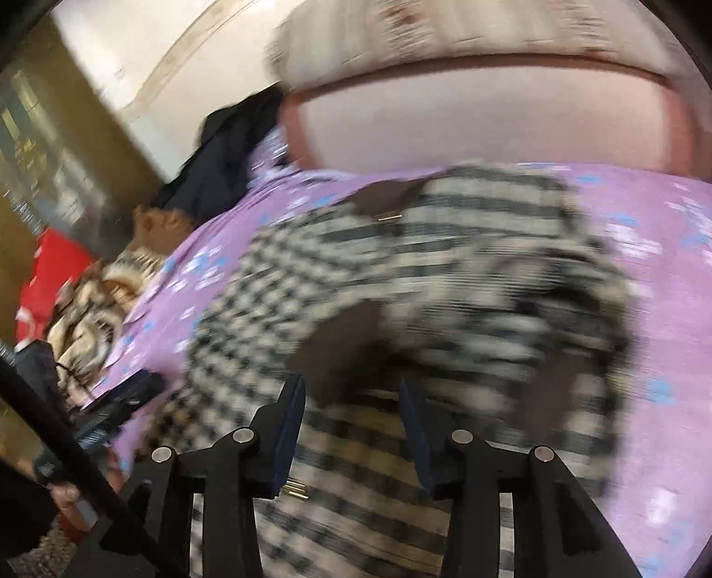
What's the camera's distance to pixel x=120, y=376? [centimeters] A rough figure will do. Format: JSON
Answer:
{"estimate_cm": 35}
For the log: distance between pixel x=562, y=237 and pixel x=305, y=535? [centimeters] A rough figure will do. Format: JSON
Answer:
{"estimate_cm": 30}
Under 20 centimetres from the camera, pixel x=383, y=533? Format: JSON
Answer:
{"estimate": true}
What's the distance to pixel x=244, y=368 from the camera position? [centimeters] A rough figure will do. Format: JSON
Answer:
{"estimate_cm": 26}
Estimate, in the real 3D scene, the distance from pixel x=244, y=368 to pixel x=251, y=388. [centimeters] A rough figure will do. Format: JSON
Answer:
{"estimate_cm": 3}
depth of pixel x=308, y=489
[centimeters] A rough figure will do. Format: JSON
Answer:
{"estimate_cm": 15}
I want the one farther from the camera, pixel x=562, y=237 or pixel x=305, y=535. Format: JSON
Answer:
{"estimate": "pixel x=562, y=237"}
